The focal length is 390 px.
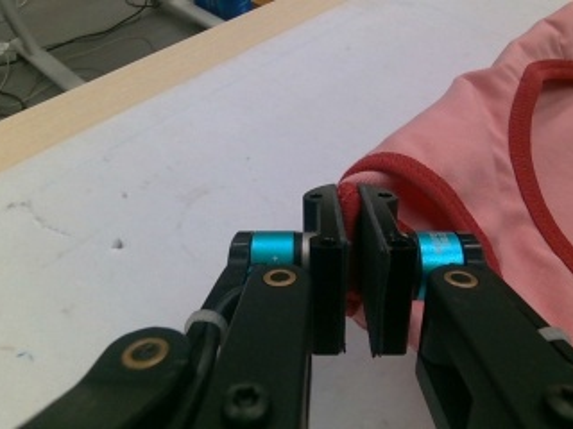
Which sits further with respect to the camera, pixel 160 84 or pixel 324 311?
pixel 160 84

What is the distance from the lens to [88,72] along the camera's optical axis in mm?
1430

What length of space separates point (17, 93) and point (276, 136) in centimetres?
151.1

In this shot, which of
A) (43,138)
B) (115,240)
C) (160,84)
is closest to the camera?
(115,240)

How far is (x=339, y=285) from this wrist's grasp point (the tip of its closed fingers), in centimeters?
2.9

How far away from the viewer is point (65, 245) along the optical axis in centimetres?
20.1

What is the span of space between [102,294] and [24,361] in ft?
0.126

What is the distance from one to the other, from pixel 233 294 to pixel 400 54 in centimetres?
27.6

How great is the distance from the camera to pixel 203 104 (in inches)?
10.42

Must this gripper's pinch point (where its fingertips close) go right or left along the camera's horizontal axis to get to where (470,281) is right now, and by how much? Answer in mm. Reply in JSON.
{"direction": "right", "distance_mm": 18}

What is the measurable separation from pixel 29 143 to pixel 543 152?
1.039ft

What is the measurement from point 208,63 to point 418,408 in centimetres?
26.6

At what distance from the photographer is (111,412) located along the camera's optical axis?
50 mm

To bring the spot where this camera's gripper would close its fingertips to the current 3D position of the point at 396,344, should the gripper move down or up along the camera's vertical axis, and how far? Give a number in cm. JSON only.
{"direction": "down", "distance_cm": 2.2}

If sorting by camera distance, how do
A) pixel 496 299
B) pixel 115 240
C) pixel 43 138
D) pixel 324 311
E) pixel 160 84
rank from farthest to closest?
pixel 160 84 → pixel 43 138 → pixel 115 240 → pixel 324 311 → pixel 496 299

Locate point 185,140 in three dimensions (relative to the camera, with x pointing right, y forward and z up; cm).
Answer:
(-6.2, 24.4, 4.6)

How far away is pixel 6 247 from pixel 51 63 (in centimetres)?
146.6

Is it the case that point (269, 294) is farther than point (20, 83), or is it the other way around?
point (20, 83)

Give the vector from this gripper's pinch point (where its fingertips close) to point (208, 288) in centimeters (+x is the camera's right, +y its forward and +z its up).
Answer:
(-5.3, 7.0, -2.7)

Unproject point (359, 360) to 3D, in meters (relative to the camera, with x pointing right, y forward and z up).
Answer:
(0.030, 0.160, -0.061)

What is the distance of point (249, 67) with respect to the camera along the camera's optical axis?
0.947 ft

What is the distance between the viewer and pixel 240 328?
6.2cm

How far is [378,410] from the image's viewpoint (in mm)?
148

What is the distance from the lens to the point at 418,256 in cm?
8.3

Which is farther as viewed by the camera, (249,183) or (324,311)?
(249,183)

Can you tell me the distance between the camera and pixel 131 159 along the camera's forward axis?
236 mm

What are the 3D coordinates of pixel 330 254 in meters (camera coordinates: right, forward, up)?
(0.010, 0.083, -0.009)
